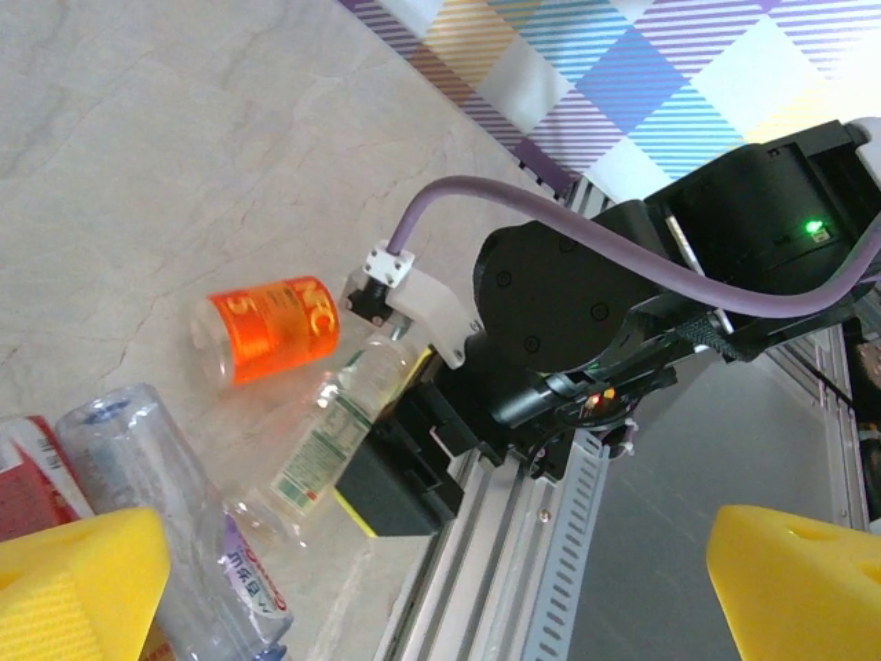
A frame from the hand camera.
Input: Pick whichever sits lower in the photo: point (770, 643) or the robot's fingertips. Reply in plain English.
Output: Point (770, 643) is lower in the photo.
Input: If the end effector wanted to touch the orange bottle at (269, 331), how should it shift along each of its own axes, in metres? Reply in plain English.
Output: In the end effector's own frame, reaching the orange bottle at (269, 331) takes a move of 0.098 m to the left, 0.069 m down and 0.224 m forward.
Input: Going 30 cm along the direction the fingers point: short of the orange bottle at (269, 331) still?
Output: No
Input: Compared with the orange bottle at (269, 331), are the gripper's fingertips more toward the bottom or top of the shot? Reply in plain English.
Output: The gripper's fingertips are nearer the bottom of the shot than the orange bottle at (269, 331).
